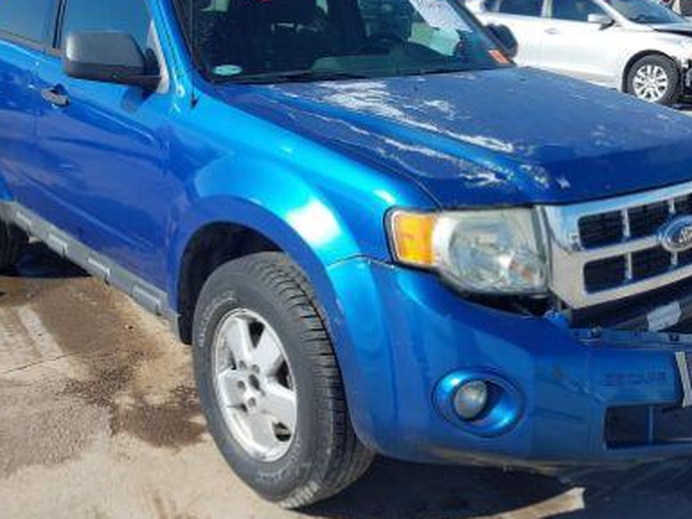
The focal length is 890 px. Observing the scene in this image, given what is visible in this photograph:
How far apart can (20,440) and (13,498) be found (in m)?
0.39

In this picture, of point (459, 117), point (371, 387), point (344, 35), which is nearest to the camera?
point (371, 387)

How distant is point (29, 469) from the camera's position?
10.8 ft

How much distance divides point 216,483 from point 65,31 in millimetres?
2096

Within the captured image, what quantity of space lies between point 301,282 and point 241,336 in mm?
405

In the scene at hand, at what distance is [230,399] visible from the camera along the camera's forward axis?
10.3 feet

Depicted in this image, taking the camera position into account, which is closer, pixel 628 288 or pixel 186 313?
pixel 628 288

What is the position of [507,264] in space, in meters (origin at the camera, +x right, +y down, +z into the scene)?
(0.44, 0.01, 2.41)

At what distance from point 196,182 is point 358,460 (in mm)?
1060

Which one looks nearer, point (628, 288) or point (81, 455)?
point (628, 288)

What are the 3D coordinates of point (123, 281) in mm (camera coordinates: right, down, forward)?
(-911, 85, 3708)

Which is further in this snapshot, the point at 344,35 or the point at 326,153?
the point at 344,35

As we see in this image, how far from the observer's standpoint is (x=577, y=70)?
39.5ft

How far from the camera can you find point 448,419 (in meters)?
2.39

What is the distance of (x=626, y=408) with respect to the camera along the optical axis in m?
2.46

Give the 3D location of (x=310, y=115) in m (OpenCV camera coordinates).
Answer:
(-0.12, -0.46, 2.86)

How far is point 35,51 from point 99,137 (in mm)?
841

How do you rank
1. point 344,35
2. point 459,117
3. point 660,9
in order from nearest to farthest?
point 459,117, point 344,35, point 660,9

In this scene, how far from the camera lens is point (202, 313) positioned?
3.10 metres

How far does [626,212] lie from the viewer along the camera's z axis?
259 cm

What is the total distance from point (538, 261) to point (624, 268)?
35 cm

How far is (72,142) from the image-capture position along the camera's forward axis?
379 cm

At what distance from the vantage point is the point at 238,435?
10.3 ft
